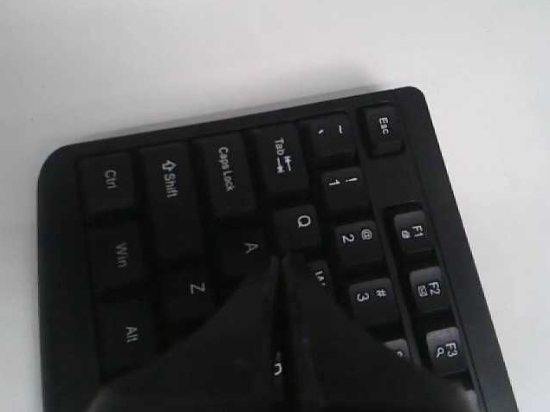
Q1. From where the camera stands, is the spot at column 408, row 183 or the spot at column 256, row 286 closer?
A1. The spot at column 256, row 286.

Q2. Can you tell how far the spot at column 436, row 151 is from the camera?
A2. 6.0 inches.

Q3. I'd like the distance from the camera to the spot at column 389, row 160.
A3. 5.9 inches.

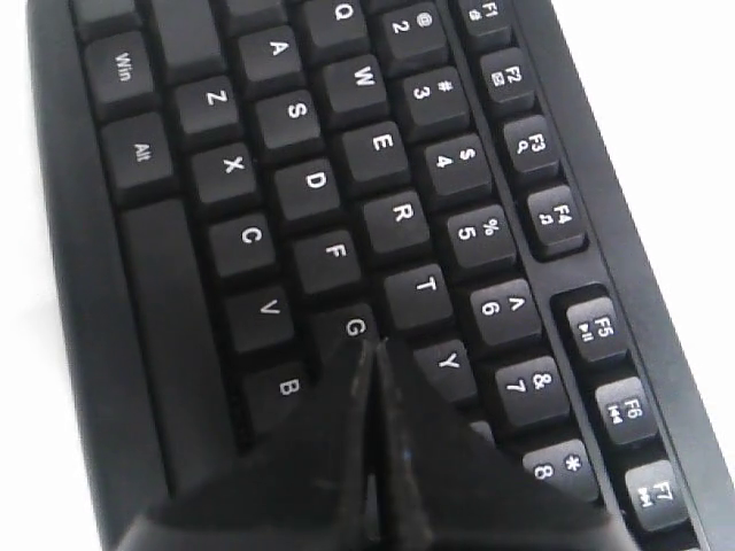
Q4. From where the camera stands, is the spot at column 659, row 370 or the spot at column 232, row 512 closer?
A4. The spot at column 232, row 512.

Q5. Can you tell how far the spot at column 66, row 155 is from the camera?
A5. 5.8 inches.

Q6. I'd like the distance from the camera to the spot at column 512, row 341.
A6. 5.2 inches.

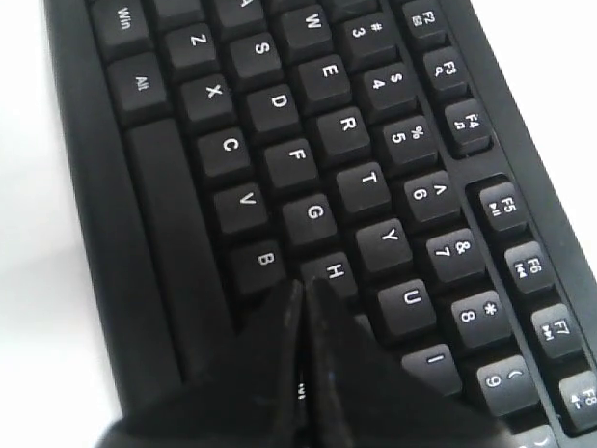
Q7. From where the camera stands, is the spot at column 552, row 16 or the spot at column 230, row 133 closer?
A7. The spot at column 230, row 133.

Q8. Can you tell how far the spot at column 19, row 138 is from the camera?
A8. 6.6 inches.

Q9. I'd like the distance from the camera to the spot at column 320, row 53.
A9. 6.1 inches.

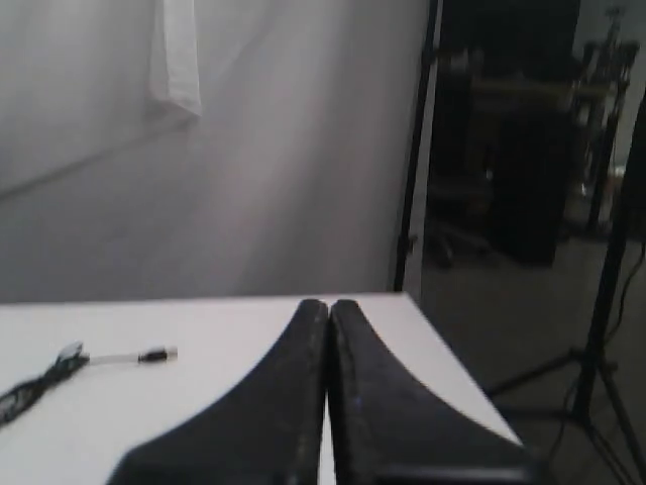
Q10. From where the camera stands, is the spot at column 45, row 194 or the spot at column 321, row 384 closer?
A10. The spot at column 321, row 384.

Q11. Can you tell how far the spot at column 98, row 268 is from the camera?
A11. 37.3 inches.

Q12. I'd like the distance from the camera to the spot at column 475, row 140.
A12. 86.8 inches.

